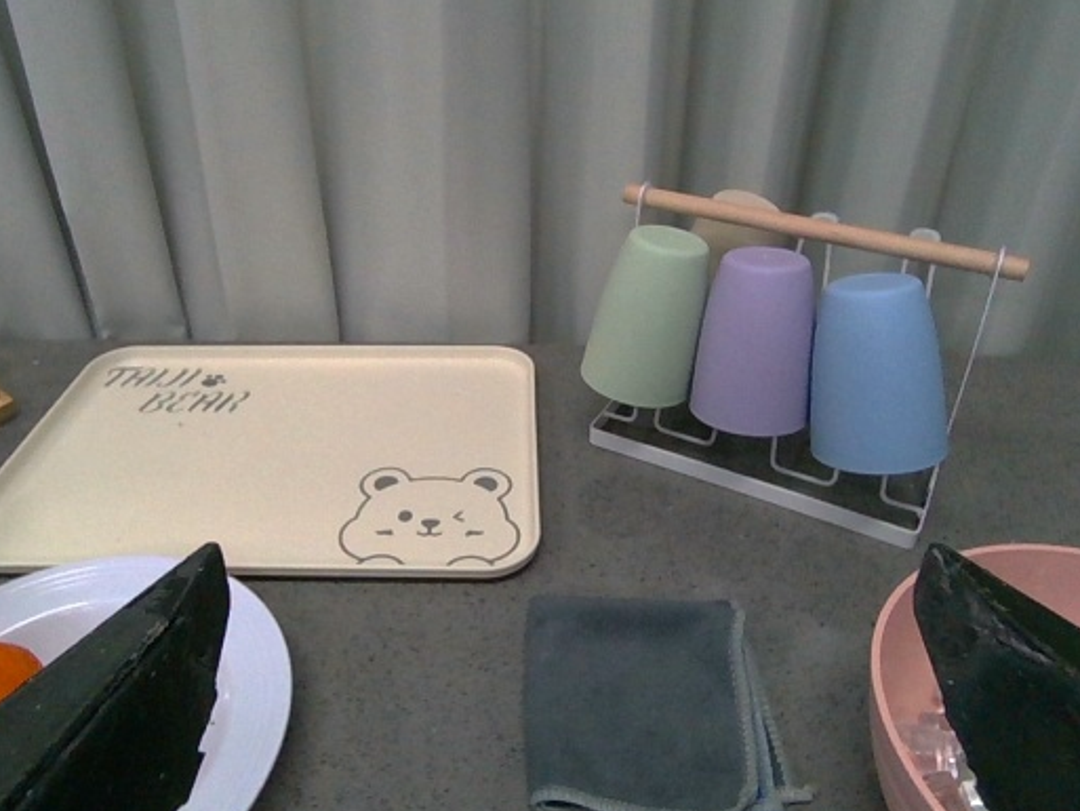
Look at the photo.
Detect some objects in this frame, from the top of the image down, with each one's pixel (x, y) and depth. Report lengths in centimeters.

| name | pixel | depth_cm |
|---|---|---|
| green cup | [643, 338] | 56.4 |
| purple cup | [752, 361] | 52.8 |
| blue cup | [878, 405] | 49.1 |
| cup drying rack | [784, 472] | 58.7 |

